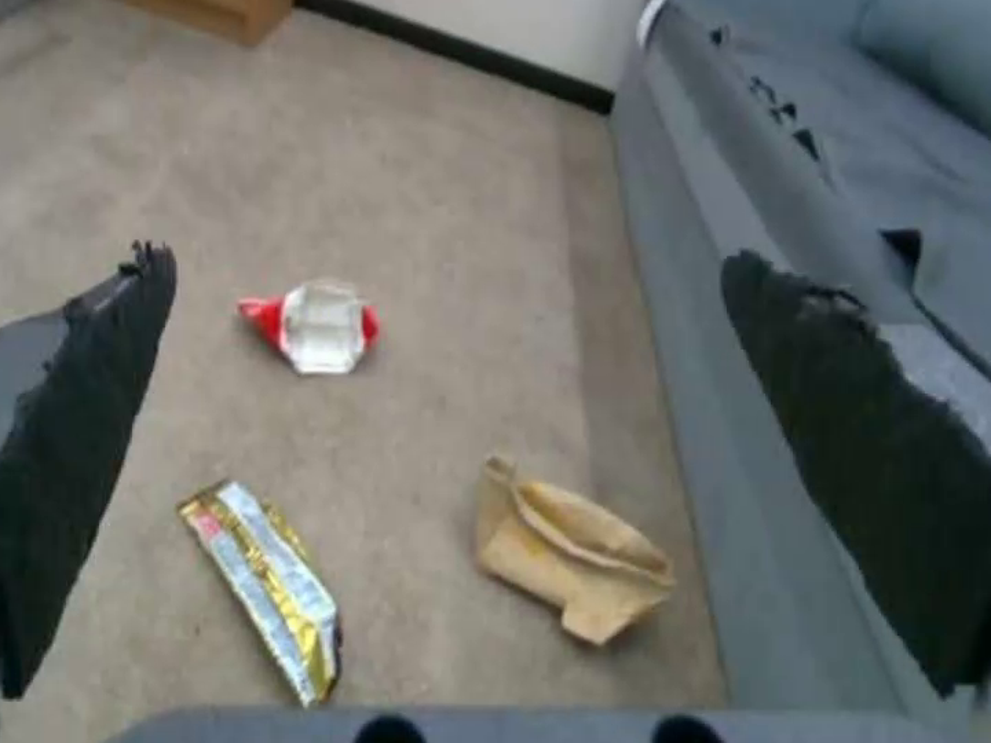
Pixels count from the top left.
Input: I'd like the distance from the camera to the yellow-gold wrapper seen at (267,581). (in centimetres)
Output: ~54.2 cm
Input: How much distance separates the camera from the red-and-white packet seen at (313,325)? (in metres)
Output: ~0.760 m
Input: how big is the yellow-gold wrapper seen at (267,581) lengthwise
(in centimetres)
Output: ~18.1 cm
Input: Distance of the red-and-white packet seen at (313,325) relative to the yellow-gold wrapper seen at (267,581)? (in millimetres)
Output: ~262 mm
